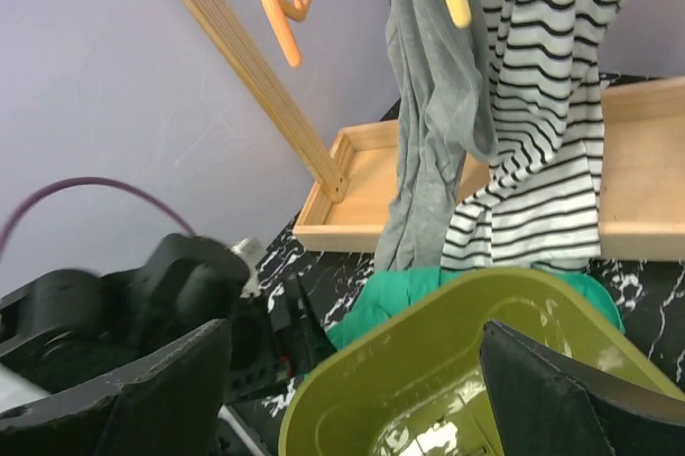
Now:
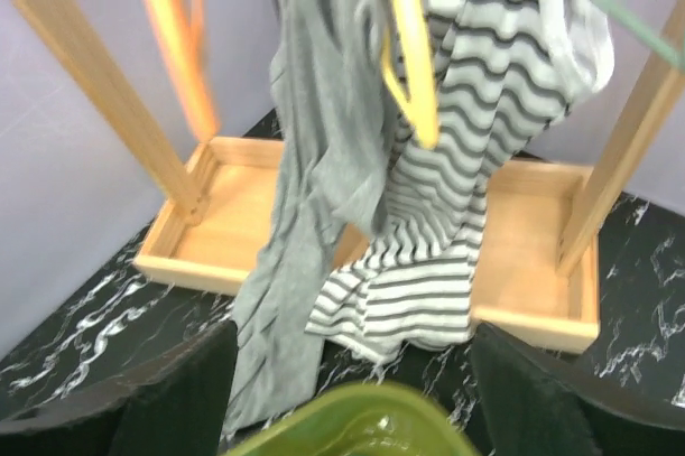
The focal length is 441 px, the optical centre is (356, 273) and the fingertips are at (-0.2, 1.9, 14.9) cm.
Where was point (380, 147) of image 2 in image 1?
[471, 62]
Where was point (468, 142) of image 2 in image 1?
[554, 26]
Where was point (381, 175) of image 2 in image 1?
[476, 88]
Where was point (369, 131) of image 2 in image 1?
[459, 49]
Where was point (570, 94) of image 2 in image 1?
out of view
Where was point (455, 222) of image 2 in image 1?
[560, 115]
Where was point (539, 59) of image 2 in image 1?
out of view
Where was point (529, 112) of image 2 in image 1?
out of view
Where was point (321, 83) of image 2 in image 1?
[419, 19]
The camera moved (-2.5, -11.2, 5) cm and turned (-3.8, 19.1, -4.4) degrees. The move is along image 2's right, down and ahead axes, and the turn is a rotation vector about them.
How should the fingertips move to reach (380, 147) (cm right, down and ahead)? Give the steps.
Same point in image 1: (471, 62)
Lens distortion: small
Corrected for the turn = (471, 62) rotated by (3.8, -19.1, 4.4) degrees = (340, 37)
Shift in y = 37 - 147 = -110 px
Pixels from centre = 37 - 273 = -236 px
Depth = (focal length * move down - pixels from centre * move ahead) / shift = (441 * (-11.2) - (-236) * 5) / (-110) = (-4939.2 - (-1180)) / (-110) = -3759.2 / (-110) = 34.2 cm
Right of the camera = (x - centre x) * depth / focal length = (380 - 356) * 34.2 / 441 = 1.9 cm
Down from the camera = (y - centre y) * depth / focal length = (147 - 273) * 34.2 / 441 = -9.8 cm
From the fingertips = (right, down, depth) - fingertips = (1.9, -9.8, 34.2) - (-0.2, 1.9, 14.9) = (2.1, -11.7, 19.3) cm
Would closing now pinch that exact spot? no
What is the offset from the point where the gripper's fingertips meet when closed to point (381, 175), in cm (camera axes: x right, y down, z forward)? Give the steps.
Same point in image 1: (476, 88)
Lens distortion: small
Corrected for the turn = (476, 88) rotated by (3.8, -19.1, 4.4) degrees = (342, 65)
Shift in y = 65 - 175 = -110 px
Pixels from centre = 65 - 273 = -208 px
Depth = (focal length * move down - pixels from centre * move ahead) / shift = (441 * (-11.2) - (-208) * 5) / (-110) = (-4939.2 - (-1040)) / (-110) = -3899.2 / (-110) = 35.4 cm
Right of the camera = (x - centre x) * depth / focal length = (381 - 356) * 35.4 / 441 = 2.0 cm
Down from the camera = (y - centre y) * depth / focal length = (175 - 273) * 35.4 / 441 = -7.9 cm
From the fingertips = (right, down, depth) - fingertips = (2.0, -7.9, 35.4) - (-0.2, 1.9, 14.9) = (2.2, -9.8, 20.5) cm
Would closing now pinch that exact spot? no
